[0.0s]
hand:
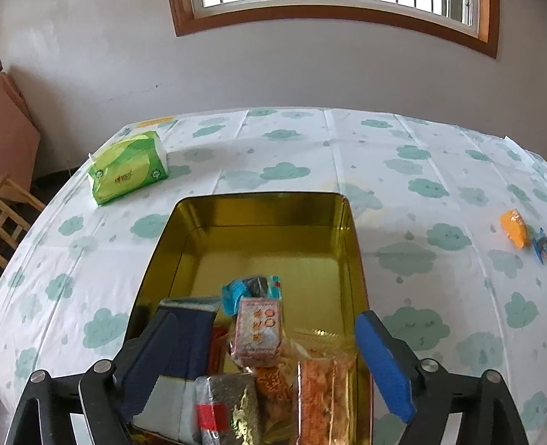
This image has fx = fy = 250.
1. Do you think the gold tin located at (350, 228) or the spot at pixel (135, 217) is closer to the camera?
the gold tin located at (350, 228)
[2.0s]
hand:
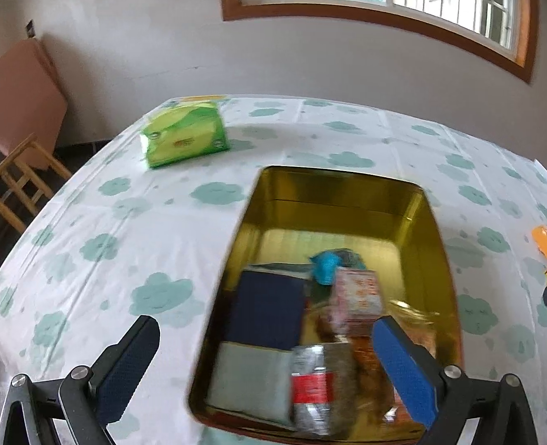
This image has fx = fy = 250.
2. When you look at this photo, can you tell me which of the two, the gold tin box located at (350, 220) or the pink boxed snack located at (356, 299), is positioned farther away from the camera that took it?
the gold tin box
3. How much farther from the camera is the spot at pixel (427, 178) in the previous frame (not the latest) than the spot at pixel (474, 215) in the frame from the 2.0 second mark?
59 mm
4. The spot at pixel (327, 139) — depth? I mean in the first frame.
424 mm
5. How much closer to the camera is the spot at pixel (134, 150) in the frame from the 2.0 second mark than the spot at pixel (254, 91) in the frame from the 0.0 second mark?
696 mm
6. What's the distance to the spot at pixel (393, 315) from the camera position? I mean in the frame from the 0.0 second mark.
203 mm
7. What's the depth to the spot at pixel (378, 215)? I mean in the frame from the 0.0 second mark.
291 mm
